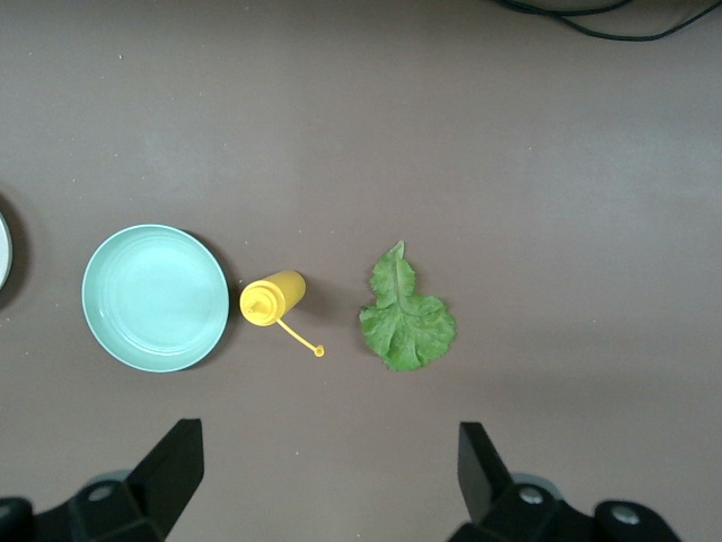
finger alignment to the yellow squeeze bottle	Left by 7.8 cm / up by 0.1 cm
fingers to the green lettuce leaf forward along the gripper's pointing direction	41.0 cm
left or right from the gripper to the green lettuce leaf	Right
